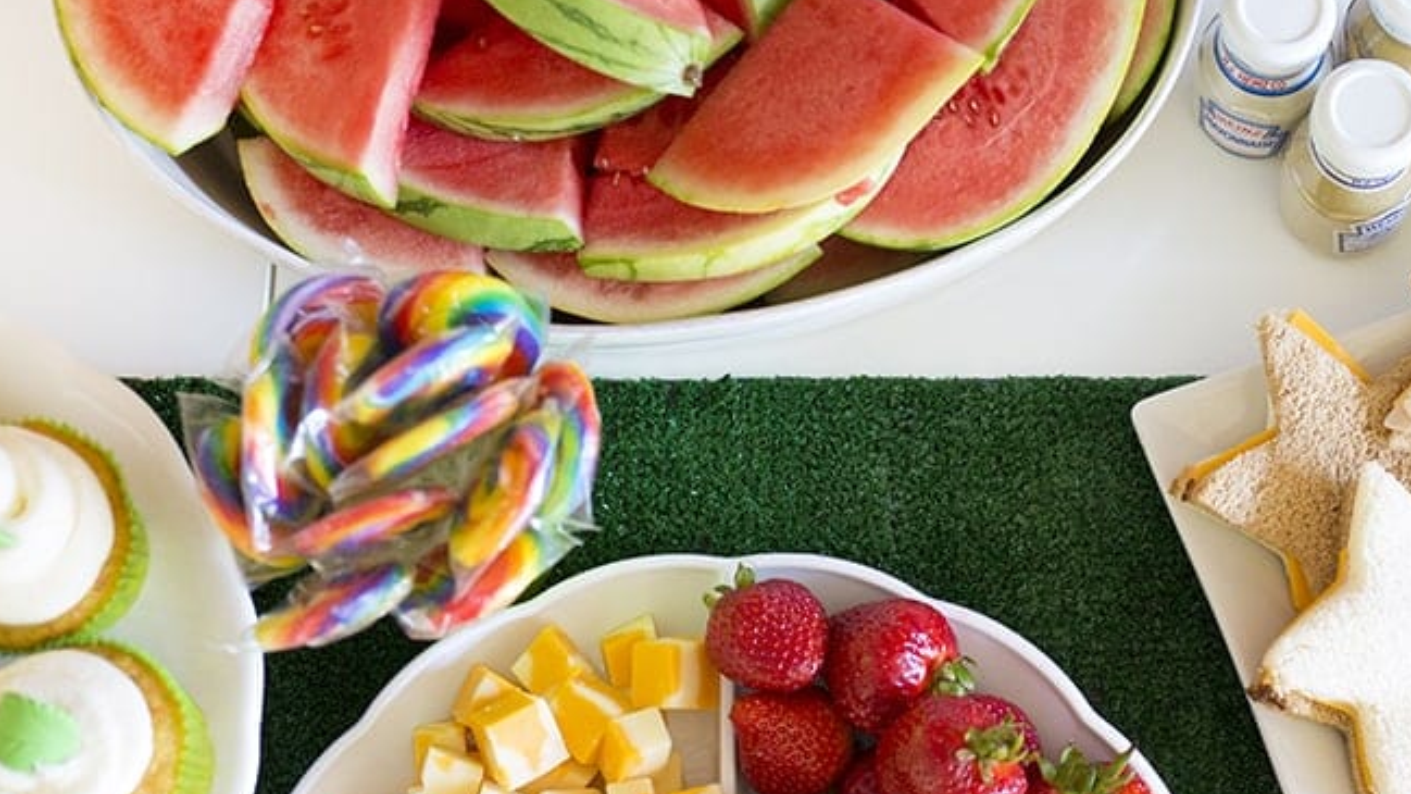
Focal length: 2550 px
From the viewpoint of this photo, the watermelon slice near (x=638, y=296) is 74.2 centimetres away.
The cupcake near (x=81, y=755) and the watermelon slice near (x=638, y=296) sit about 20.4 centimetres from each other.
